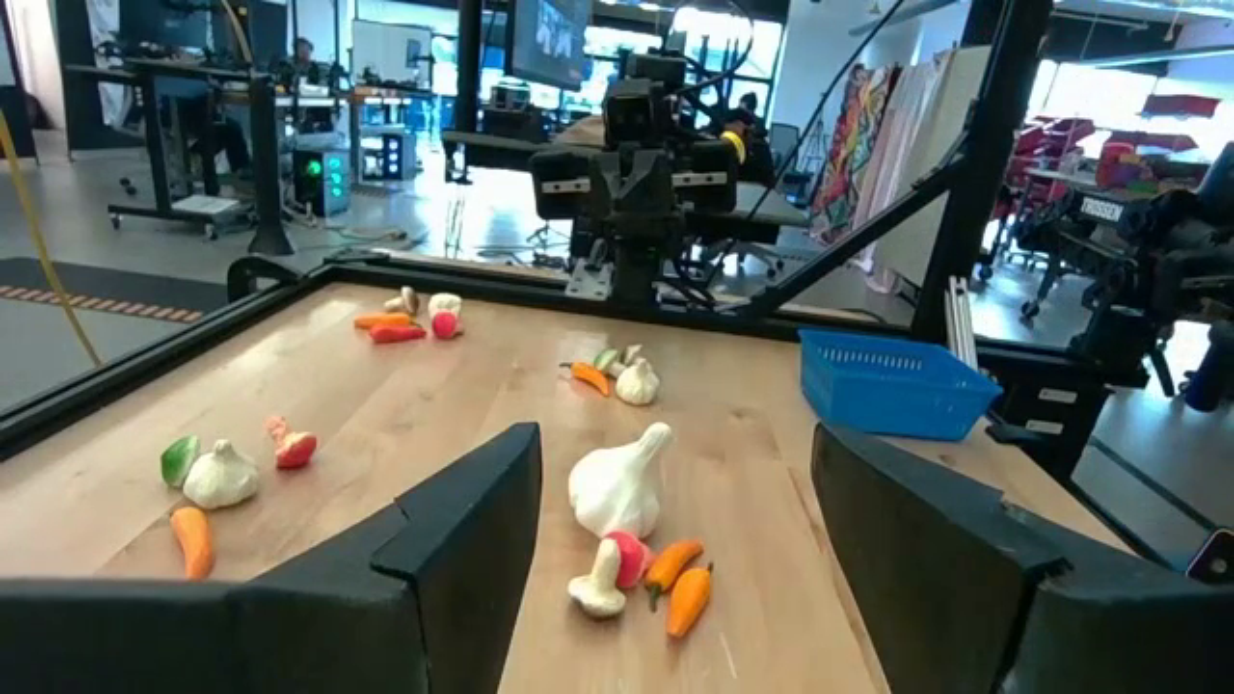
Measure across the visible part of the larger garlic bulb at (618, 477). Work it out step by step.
Physical size ≈ 5.1 cm
Opposite edges: (572, 470), (658, 484)
Apparent size = √((658 - 572)² + (484 - 470)²) = 87 px
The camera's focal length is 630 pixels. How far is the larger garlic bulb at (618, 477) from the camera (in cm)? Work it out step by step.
Distance from the camera = focal length × physical size / apparent size = 630 × 5.1 / 87 = 36.9 cm
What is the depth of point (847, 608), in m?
0.340
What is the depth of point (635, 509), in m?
0.353
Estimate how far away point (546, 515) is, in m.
0.383
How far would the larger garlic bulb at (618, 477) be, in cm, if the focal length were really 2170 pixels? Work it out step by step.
Distance from the camera = focal length × physical size / apparent size = 2170 × 5.1 / 87 = 127.2 cm
